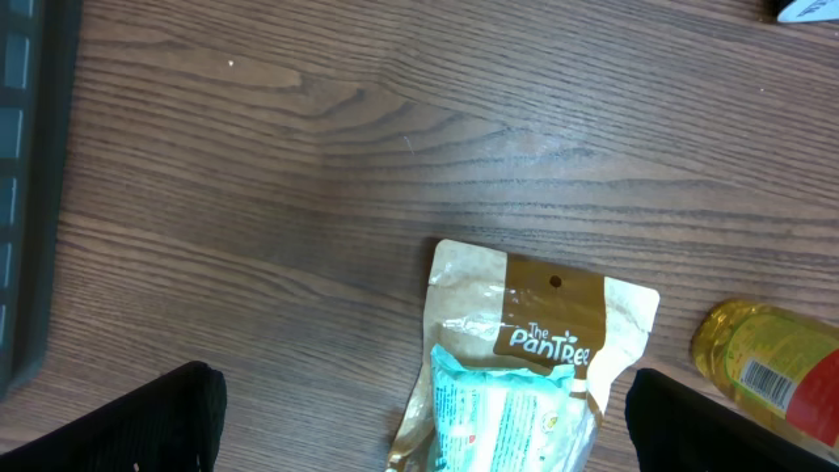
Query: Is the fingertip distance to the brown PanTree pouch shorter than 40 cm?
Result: Yes.
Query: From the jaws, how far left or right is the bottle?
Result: 19.0 cm to the right.
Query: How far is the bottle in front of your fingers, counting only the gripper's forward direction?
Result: Approx. 11.1 cm.
